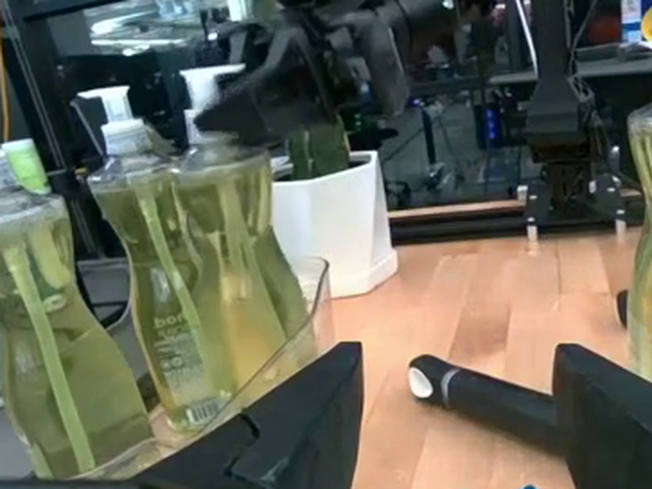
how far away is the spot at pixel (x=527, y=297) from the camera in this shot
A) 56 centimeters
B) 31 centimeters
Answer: A
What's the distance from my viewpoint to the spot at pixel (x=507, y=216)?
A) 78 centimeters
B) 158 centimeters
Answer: A
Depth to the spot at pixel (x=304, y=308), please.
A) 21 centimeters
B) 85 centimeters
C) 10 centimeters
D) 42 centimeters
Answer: D
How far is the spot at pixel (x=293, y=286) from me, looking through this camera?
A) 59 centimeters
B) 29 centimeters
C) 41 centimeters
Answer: C
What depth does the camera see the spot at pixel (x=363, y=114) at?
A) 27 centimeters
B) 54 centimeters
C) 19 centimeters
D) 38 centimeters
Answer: D
